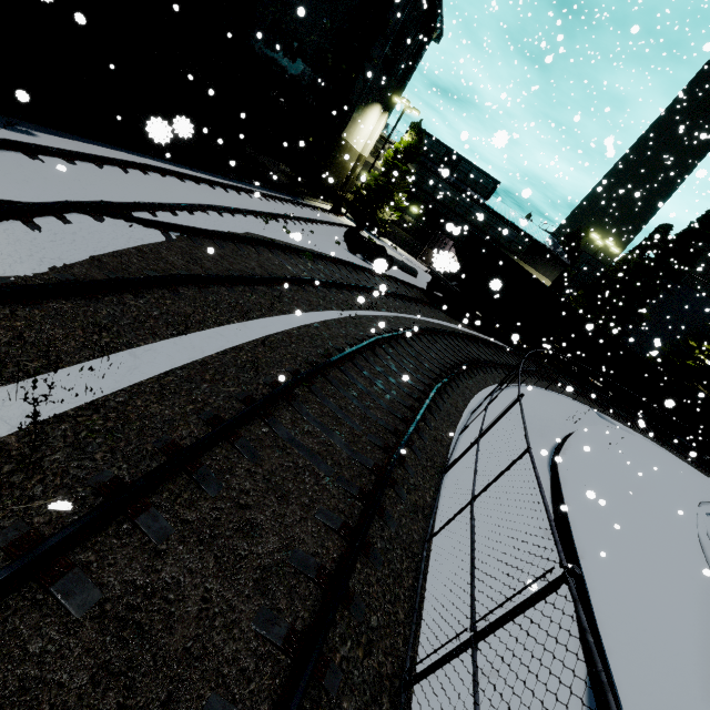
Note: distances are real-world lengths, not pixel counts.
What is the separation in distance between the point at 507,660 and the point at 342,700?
2506 millimetres

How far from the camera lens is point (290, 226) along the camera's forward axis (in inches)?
639

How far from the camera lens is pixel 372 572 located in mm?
4055

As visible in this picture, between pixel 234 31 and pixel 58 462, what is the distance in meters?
16.8

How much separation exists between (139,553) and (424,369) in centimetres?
870

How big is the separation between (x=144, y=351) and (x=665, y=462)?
28059 mm

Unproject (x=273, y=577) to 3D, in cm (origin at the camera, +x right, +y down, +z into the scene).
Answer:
(-78, 214, 342)

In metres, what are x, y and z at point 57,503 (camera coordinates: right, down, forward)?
(-2.44, 1.21, 2.91)

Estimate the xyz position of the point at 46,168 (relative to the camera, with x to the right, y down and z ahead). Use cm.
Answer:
(-627, -379, 721)

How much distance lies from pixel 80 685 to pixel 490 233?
125 ft

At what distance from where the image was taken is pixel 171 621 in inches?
108

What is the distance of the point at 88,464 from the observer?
10.8 ft

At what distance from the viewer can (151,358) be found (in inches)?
196

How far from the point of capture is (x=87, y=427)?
143 inches

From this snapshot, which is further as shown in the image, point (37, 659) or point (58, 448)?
point (58, 448)

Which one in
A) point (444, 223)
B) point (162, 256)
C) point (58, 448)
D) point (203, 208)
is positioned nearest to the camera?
point (58, 448)

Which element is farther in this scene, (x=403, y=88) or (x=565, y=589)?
(x=403, y=88)

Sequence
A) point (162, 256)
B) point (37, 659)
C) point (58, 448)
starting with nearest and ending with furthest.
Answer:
1. point (37, 659)
2. point (58, 448)
3. point (162, 256)

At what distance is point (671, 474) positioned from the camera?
19.5 meters

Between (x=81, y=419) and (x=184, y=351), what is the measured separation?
1.97 meters

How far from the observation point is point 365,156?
32.3 meters

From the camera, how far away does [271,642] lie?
9.72ft
